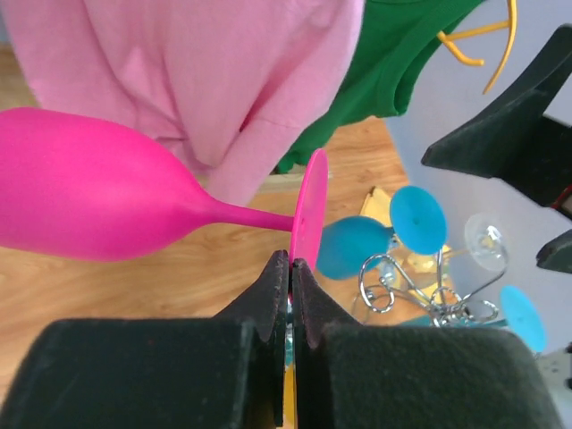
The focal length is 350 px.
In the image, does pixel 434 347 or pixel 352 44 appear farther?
pixel 352 44

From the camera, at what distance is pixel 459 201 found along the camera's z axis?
2.930ft

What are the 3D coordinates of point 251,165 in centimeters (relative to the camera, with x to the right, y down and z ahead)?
(-4.4, -5.7, 38.2)

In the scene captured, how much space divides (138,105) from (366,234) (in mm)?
417

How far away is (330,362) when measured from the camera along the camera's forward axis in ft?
0.108

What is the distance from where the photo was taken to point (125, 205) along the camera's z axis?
0.158 m

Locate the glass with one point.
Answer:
(86, 197)

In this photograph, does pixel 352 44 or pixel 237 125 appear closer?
pixel 352 44

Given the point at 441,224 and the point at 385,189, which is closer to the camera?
the point at 441,224

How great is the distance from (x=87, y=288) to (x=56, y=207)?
1.246 ft

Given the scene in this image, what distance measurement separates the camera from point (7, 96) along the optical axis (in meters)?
0.493

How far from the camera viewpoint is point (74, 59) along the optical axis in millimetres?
464

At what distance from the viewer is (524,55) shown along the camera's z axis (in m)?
0.723

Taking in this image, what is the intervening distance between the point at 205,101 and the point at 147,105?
188 mm

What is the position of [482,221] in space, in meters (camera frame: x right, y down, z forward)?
(0.222, 0.004, 0.405)

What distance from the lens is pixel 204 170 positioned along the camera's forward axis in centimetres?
61.0

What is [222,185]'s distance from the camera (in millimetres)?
428

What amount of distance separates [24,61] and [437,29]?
0.488m
